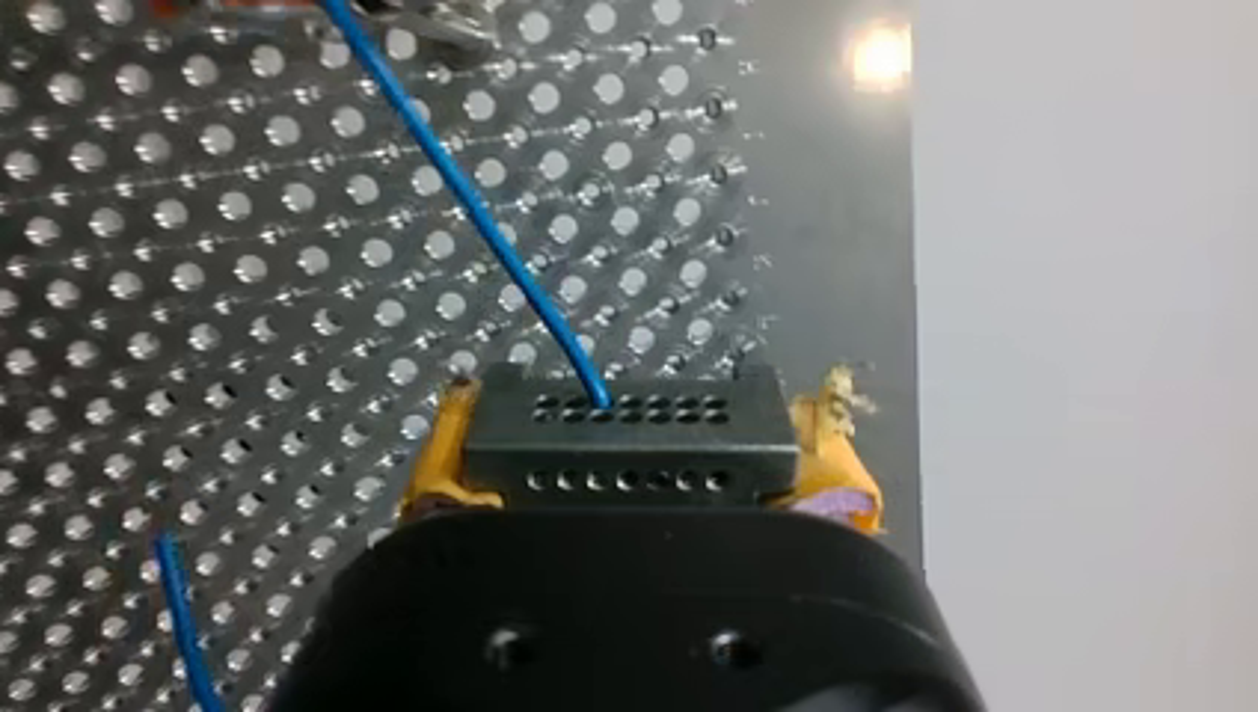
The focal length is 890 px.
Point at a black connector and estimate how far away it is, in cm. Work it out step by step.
Location: (624, 425)
Opposite edges: (467, 435), (793, 439)
Span in pixels = √((793 − 467)² + (439 − 435)²) = 326 px
True span ≈ 4.2 cm
Distance = focal length × true span / span in pixels = 890 × 4.2 / 326 = 11.5 cm
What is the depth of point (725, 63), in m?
0.273
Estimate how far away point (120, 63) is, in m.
0.266
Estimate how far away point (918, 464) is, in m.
0.316
